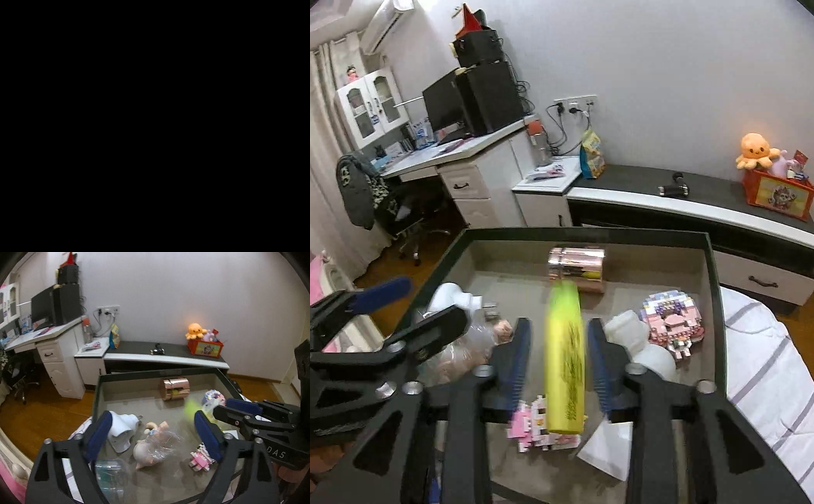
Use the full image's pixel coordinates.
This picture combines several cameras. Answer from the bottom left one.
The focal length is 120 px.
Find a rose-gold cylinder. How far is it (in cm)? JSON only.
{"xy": [175, 388], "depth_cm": 23.0}
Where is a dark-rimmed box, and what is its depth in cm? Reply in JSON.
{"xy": [159, 373], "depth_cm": 24.6}
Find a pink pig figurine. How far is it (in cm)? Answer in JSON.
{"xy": [142, 454], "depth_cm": 13.2}
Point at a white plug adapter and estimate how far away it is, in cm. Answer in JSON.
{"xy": [121, 430], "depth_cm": 14.1}
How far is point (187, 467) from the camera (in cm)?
14.6
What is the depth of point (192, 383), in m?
0.28
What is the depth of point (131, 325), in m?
1.11
